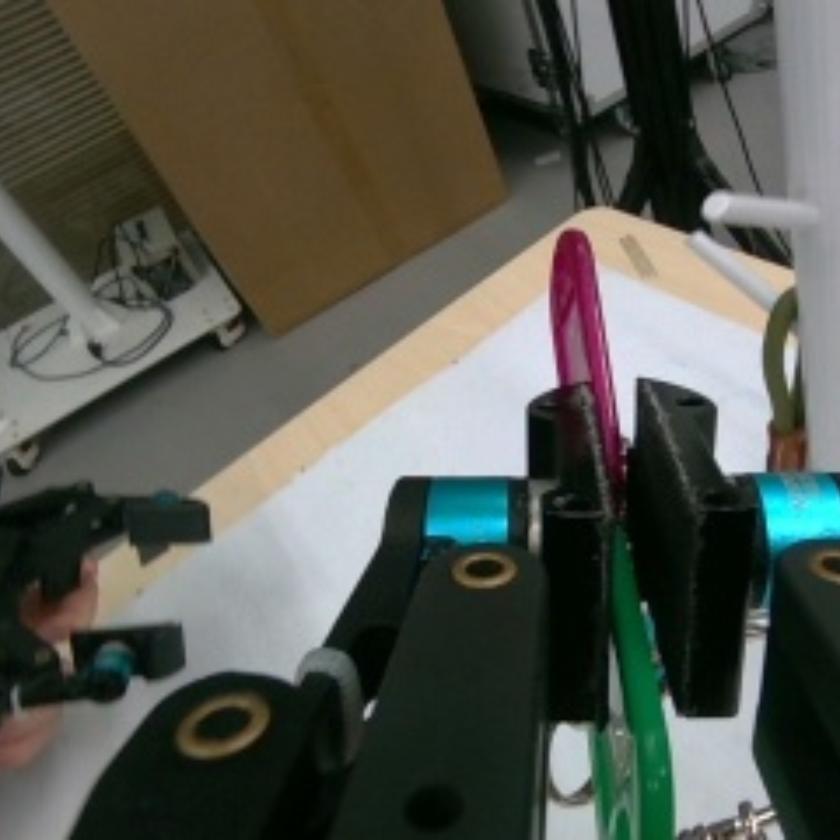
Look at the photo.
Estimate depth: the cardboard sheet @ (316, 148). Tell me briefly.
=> Approximately 168.0 cm.
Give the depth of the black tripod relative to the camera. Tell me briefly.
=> Maybe 133.1 cm.
